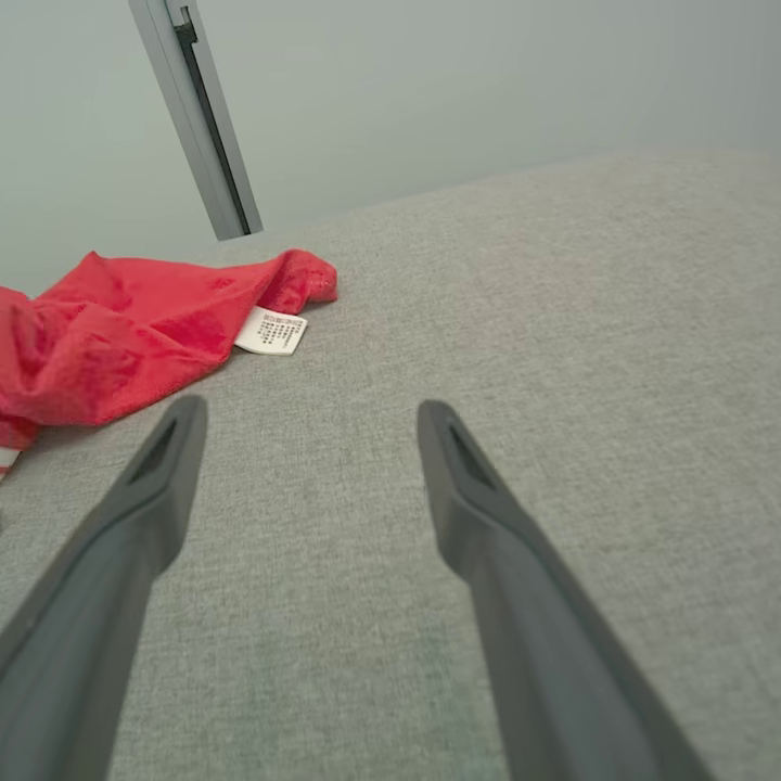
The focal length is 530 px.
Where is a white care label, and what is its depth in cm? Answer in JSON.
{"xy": [270, 330], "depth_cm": 26.1}
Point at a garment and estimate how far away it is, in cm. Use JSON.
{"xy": [104, 336], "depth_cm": 24.0}
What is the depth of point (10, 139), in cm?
61.8
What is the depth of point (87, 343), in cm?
23.2
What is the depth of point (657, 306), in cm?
22.5
